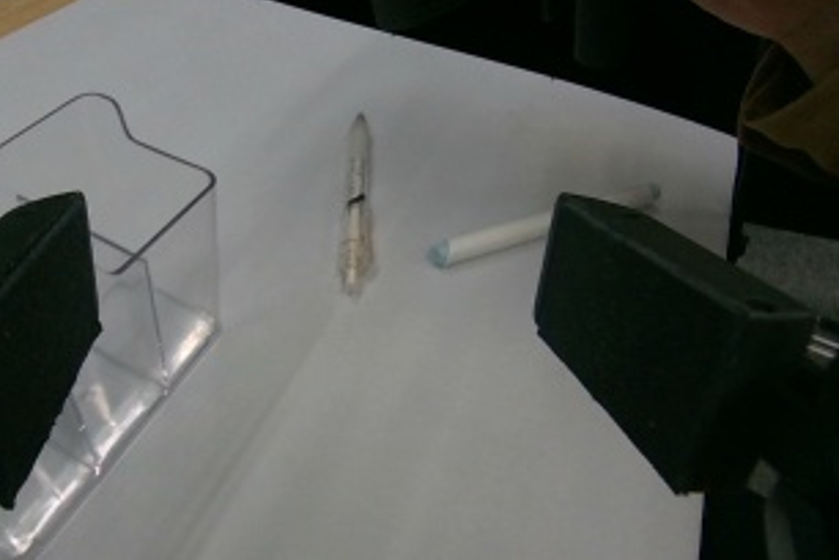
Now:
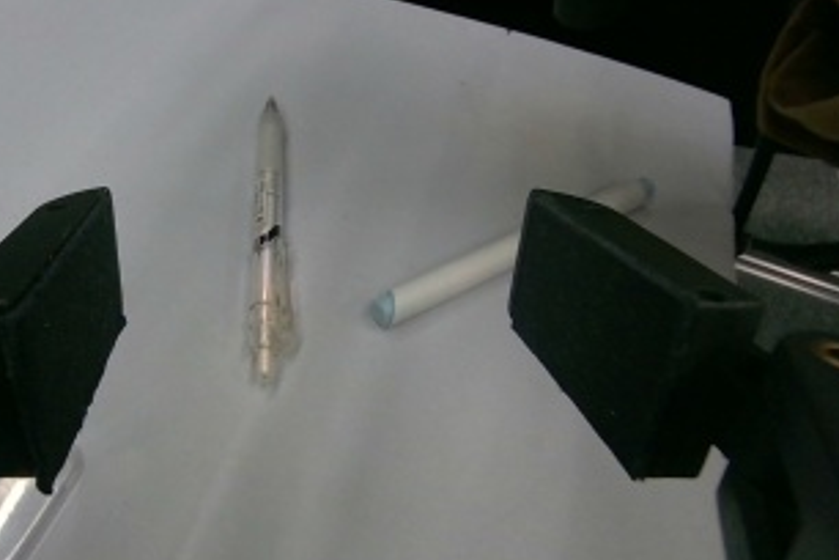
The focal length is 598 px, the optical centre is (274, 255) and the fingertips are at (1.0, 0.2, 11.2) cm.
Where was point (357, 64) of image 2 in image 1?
[429, 94]
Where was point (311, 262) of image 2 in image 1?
[387, 219]
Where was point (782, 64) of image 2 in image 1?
[756, 97]
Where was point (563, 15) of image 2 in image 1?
[581, 57]
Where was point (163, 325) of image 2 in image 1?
[277, 252]
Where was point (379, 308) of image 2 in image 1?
[437, 252]
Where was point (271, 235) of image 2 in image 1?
[358, 199]
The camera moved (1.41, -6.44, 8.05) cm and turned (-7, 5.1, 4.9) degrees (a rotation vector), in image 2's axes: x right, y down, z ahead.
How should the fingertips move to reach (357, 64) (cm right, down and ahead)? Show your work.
Match in image 1: (429, 94)
Lens distortion: small
Without the rotation = (429, 94) rotated by (7, -5.1, -4.9) degrees = (361, 5)
Disparity in y = 5 - 64 = -59 px
Pixels from centre = 5 - 255 = -250 px
Depth = (focal length * move down - pixels from centre * move ahead) / disparity = (598 * (-6.44) - (-250) * 8.05) / (-59) = (-3851.12 - (-2012.5)) / (-59) = -1838.62 / (-59) = 31.2 cm
Right of the camera = (x - centre x) * depth / focal length = (357 - 274) * 31.2 / 598 = 4.3 cm
Down from the camera = (y - centre y) * depth / focal length = (64 - 255) * 31.2 / 598 = -10.0 cm
From the fingertips = (right, down, depth) - fingertips = (4.3, -10.0, 31.2) - (1.0, 0.2, 11.2) = (3.3, -10.2, 20.0) cm
Between the fingers? no
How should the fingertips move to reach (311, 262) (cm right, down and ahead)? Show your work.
Match in image 1: (387, 219)
Lens distortion: small
Without the rotation = (387, 219) rotated by (7, -5.1, -4.9) degrees = (327, 138)
Disparity in y = 138 - 262 = -124 px
Pixels from centre = 138 - 255 = -117 px
Depth = (focal length * move down - pixels from centre * move ahead) / disparity = (598 * (-6.44) - (-117) * 8.05) / (-124) = (-3851.12 - (-941.85)) / (-124) = -2909.27 / (-124) = 23.5 cm
Right of the camera = (x - centre x) * depth / focal length = (311 - 274) * 23.5 / 598 = 1.5 cm
Down from the camera = (y - centre y) * depth / focal length = (262 - 255) * 23.5 / 598 = 0.3 cm
From the fingertips = (right, down, depth) - fingertips = (1.5, 0.3, 23.5) - (1.0, 0.2, 11.2) = (0.5, 0.1, 12.3) cm
Between the fingers? no
